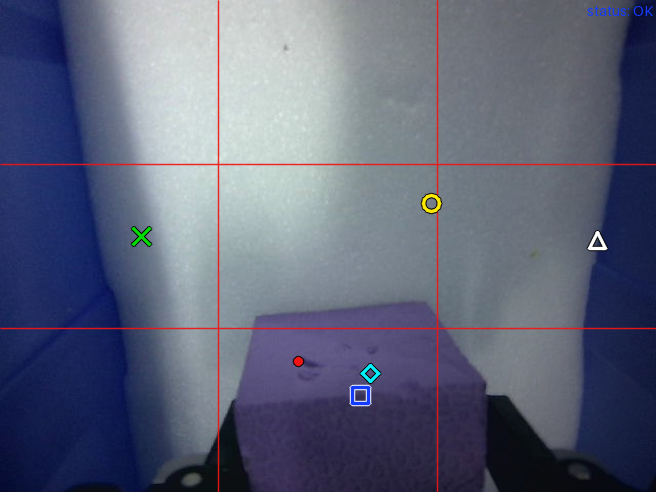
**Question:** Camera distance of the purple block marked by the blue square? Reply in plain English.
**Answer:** Somewhere near 120 mm.

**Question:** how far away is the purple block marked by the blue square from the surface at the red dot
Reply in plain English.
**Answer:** Somewhere around 26 mm.

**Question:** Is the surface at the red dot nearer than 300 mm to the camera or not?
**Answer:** yes

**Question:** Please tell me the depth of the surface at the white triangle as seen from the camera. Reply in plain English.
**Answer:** Depth: 173 mm.

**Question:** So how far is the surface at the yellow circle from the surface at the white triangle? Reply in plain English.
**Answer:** That's roughly 64 mm.

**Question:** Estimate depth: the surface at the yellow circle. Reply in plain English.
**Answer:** Its depth is about 166 mm.

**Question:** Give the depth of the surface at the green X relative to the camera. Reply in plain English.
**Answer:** The surface at the green X sits about 164 mm away.

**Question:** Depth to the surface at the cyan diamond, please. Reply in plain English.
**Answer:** The camera is 129 mm from the surface at the cyan diamond.

